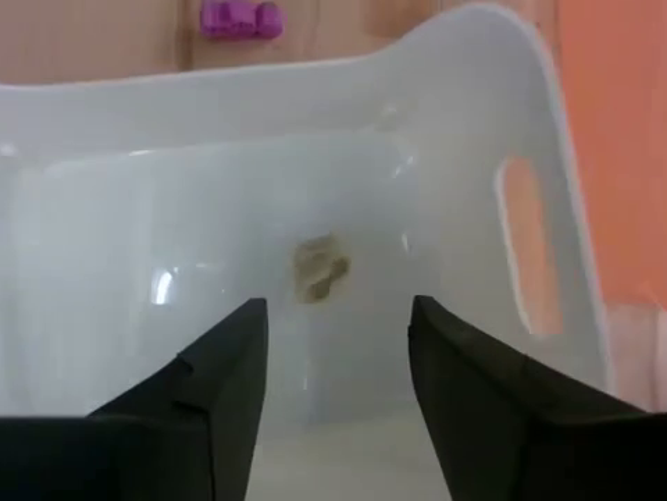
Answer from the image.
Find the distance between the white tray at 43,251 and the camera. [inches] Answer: 6.7
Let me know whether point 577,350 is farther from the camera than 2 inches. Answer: yes
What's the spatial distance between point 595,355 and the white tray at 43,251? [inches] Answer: 7.6
